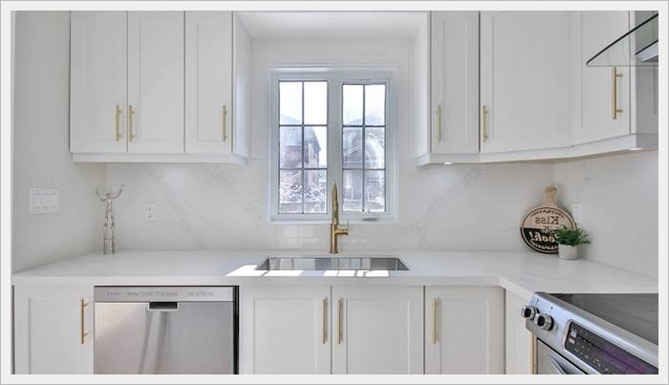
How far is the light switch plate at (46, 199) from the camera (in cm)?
170.3
